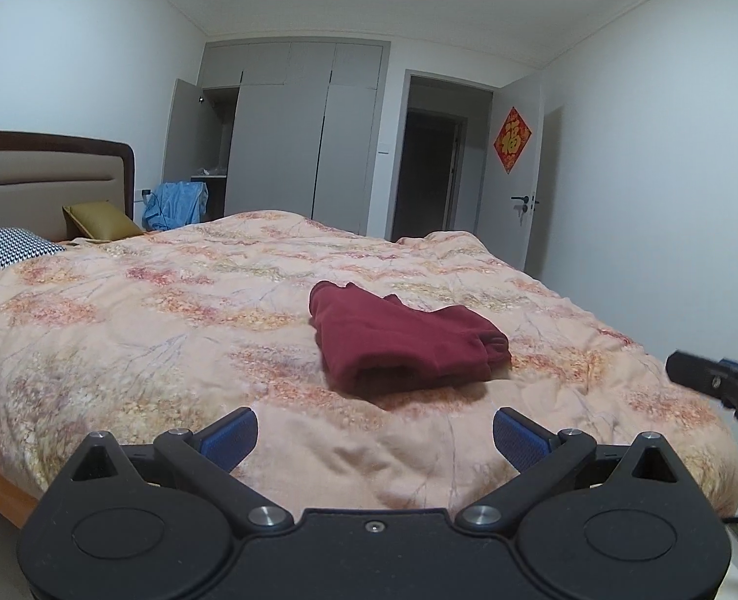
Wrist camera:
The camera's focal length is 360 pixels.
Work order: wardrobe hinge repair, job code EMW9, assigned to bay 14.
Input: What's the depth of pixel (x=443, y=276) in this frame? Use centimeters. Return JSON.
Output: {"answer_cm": 105.3}
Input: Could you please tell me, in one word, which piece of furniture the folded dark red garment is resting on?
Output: Bed
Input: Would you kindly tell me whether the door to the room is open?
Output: Yes, the door to the room is open.
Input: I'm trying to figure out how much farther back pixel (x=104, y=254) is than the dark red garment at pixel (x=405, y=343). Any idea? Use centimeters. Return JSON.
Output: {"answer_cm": 43.0}
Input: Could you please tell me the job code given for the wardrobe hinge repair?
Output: Job code EMW9
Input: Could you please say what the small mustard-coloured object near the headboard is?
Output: It is a cushion.
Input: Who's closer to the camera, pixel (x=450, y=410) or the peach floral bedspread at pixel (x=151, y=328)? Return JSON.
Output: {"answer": "pixel (x=450, y=410)"}
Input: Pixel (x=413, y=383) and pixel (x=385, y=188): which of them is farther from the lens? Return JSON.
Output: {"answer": "pixel (x=385, y=188)"}
